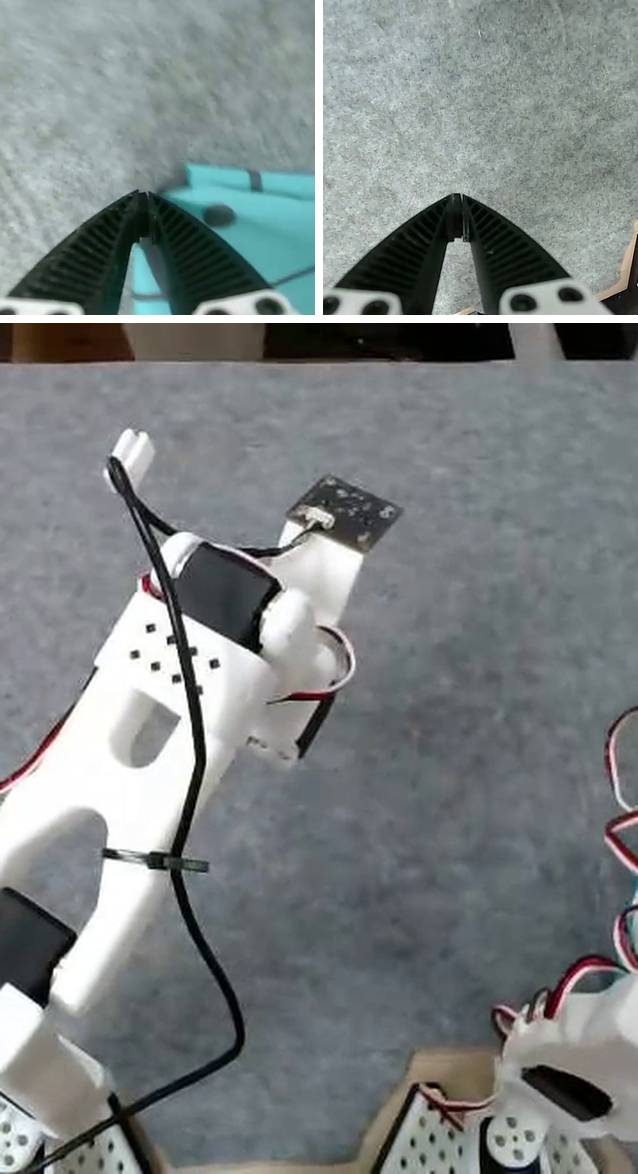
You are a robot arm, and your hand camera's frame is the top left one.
Operator: How far does the flat teal shirt @ 290,235 lie from the point of view of this shot?
(A) 24.0 centimeters
(B) 12.7 centimeters
(C) 45.5 centimeters
Robot: B
Operator: Give me the direct distance from pixel 123,39 to the flat teal shirt @ 290,235.
(A) 4.6 centimeters
(B) 20.0 centimeters
(C) 9.6 centimeters
Robot: C
Operator: Which lies at a shorter distance from the camera: pixel 170,28 or pixel 5,274?
(A) pixel 5,274
(B) pixel 170,28
Robot: B
